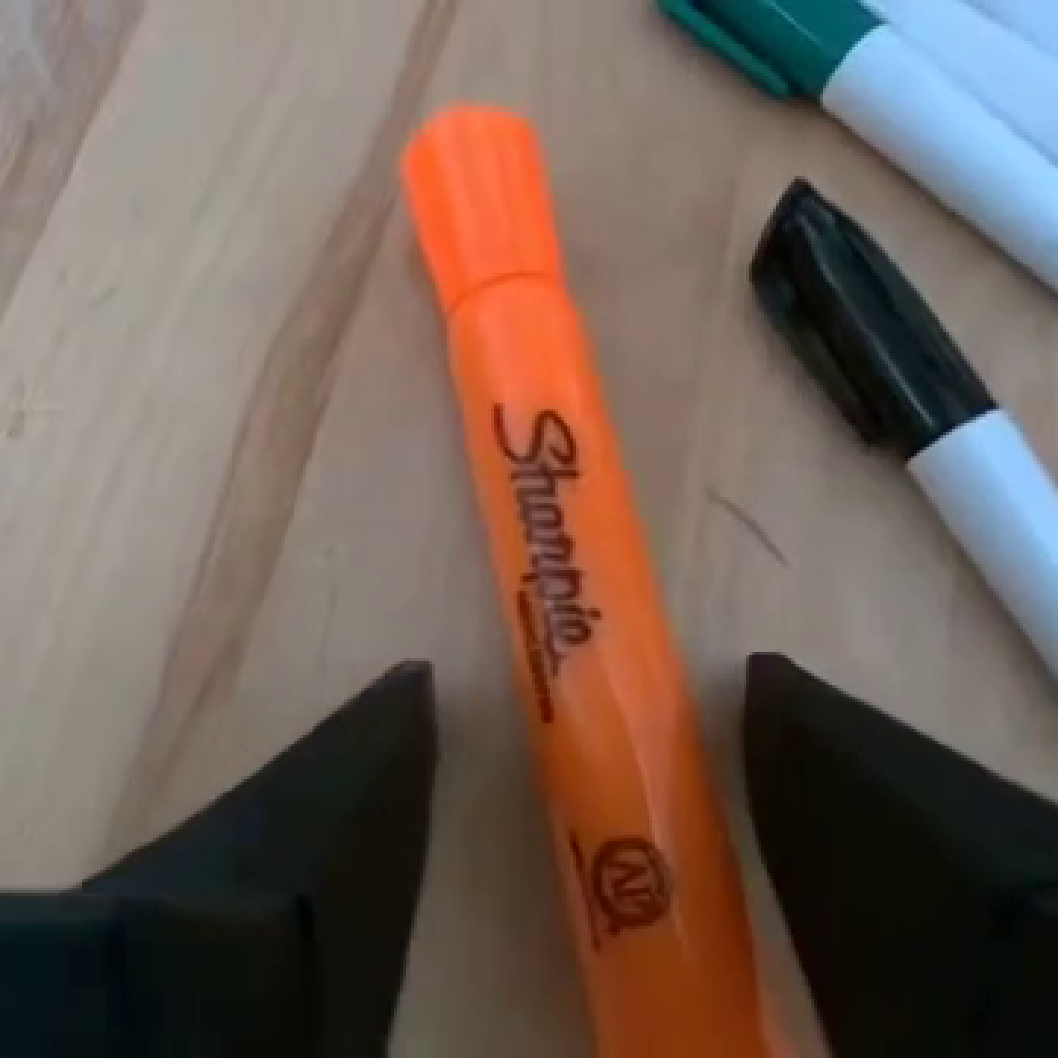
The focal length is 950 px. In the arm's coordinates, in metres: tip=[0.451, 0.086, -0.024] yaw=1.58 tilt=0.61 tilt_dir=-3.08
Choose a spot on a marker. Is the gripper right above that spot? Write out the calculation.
Marker: at (844, 307)
Going straight down, the gripper lands at: (578, 694)
Gap right in the image ≈ 0.023 m
Gap up in the image ≈ 0.032 m
Image right, in the arm's axes = (cos(yaw), sin(yaw)) = (cos(1.58), sin(1.58)) = (-0.009, 1.000)
Image up, in the arm's axes = (-sin(yaw), cos(yaw)) = (-1.000, -0.009)
Move = gap right × image right + gap up × image up = 0.023 × (-0.009, 1.000) + 0.032 × (-1.000, -0.009) = (-0.032, 0.023) m
Target = tip + move = (0.451, 0.086) + (-0.032, 0.023) = (0.419, 0.109) m
Length of the move = √((-0.032)² + 0.023²) = 0.039 m
Lined up (within 0.02 m)? 0.039 ≥ 0.02, so no
